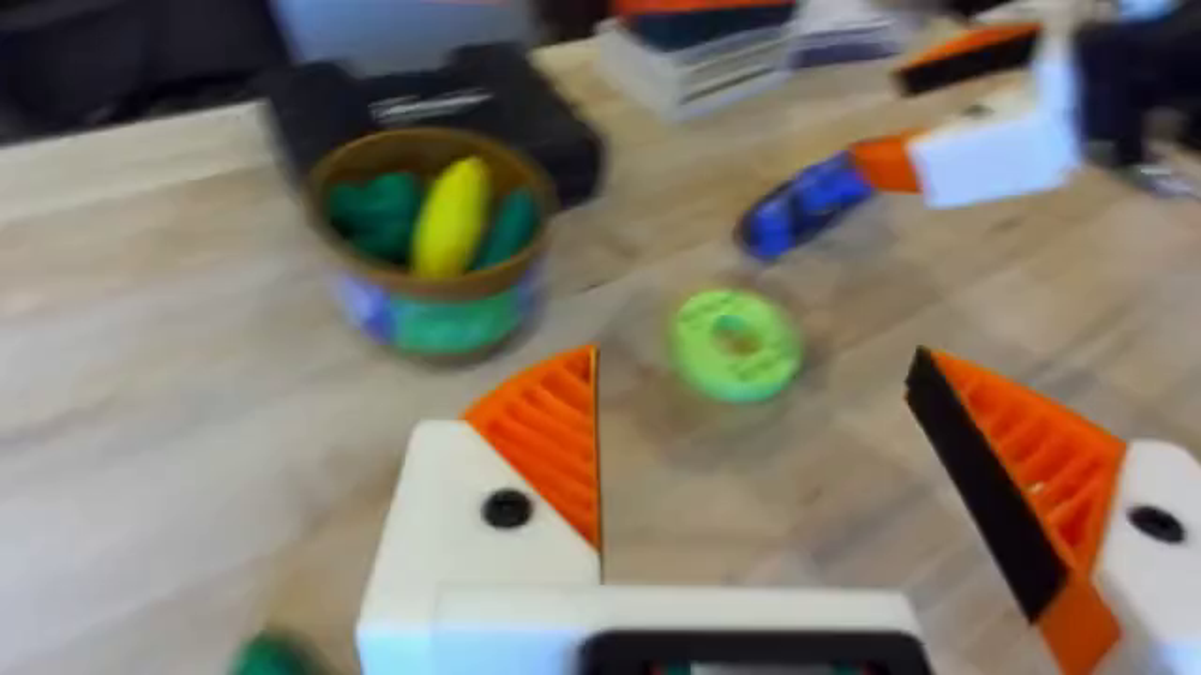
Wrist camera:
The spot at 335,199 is 4 inches above the table.
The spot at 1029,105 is 9 inches above the table.
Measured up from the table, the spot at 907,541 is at 0 inches.
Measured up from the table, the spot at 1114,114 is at 9 inches.
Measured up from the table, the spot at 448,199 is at 4 inches.
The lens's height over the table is 15 inches.
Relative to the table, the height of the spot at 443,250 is 3 inches.
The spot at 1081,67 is 10 inches above the table.
